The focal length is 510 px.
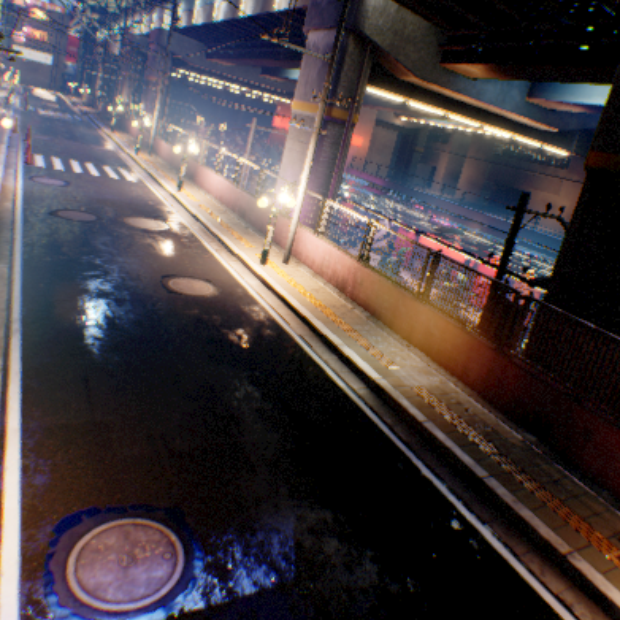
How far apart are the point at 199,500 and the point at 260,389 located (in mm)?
2775

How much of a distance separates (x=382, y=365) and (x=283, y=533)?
15.9ft

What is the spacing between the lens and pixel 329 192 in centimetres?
1945

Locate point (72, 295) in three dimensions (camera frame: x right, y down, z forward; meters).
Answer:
(-4.77, -0.36, 10.58)

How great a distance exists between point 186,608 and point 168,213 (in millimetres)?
16276

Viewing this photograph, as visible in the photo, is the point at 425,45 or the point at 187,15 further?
the point at 187,15

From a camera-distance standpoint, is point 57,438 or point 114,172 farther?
point 114,172

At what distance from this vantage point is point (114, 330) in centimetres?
961

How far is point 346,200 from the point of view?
30566mm

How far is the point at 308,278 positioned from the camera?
14.8 meters

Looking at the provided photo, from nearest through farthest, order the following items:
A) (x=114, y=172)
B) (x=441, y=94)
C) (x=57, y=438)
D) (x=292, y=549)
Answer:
1. (x=292, y=549)
2. (x=57, y=438)
3. (x=441, y=94)
4. (x=114, y=172)

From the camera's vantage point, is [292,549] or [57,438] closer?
[292,549]

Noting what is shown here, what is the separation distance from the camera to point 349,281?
13.8 m

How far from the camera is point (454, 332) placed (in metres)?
10.5

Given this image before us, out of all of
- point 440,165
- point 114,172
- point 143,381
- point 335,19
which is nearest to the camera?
point 143,381

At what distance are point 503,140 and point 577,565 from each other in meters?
63.9

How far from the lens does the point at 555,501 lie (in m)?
7.36

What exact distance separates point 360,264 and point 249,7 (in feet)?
69.8

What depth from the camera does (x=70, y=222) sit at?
15246 millimetres

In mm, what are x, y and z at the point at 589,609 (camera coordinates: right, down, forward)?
(3146, 3306, 5995)

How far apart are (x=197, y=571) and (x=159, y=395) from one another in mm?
3139

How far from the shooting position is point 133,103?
51361mm

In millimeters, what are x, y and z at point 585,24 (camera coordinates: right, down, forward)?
(7969, -8229, 13271)
